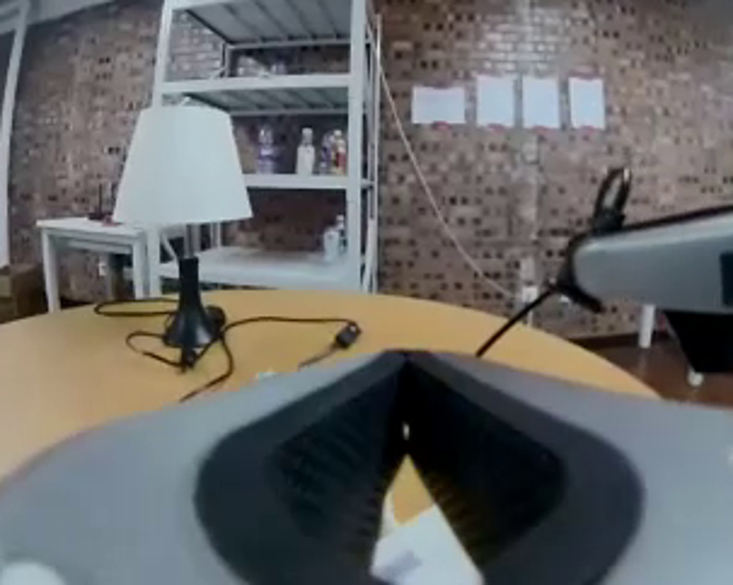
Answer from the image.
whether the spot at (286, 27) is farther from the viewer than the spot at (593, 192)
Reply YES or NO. NO.
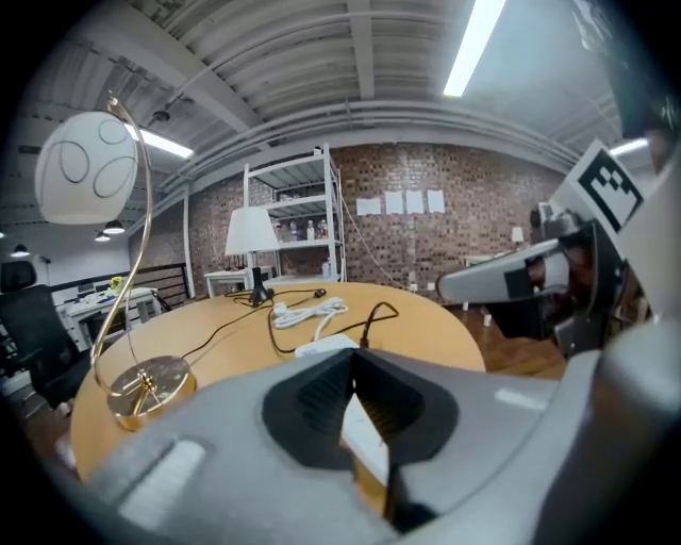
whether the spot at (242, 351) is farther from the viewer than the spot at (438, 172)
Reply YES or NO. NO.
